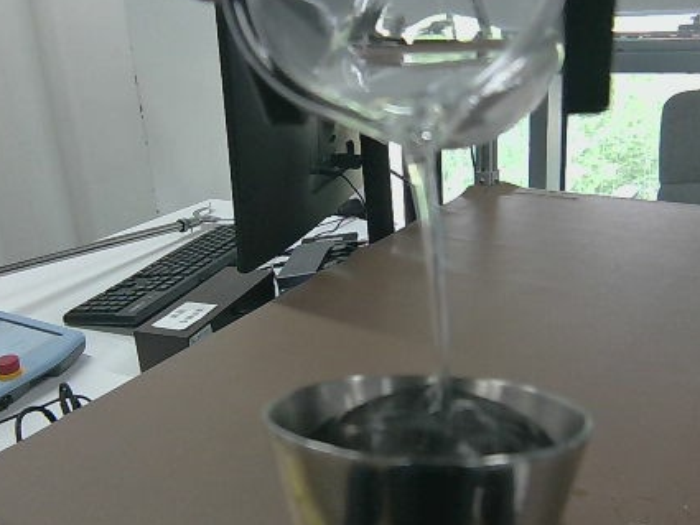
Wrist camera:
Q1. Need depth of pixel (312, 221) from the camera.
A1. approx. 42.7 inches

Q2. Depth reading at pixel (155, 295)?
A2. approx. 46.0 inches

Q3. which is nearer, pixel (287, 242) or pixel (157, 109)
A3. pixel (287, 242)

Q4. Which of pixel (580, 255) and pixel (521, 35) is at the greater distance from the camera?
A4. pixel (580, 255)

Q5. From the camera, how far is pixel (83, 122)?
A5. approx. 95.9 inches

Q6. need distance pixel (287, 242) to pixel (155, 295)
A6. approx. 10.8 inches

